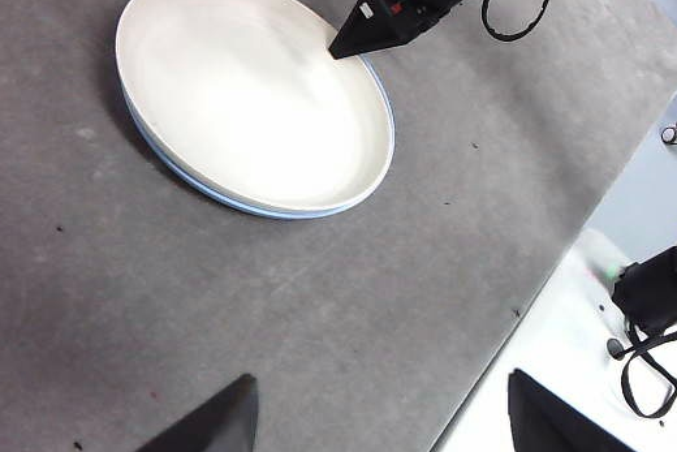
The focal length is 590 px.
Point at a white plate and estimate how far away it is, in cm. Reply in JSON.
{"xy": [251, 90], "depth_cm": 44.6}
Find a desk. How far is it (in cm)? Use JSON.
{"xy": [350, 326], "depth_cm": 40.4}
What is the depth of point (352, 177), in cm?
44.7
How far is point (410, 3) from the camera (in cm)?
44.8
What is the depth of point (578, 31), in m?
0.73
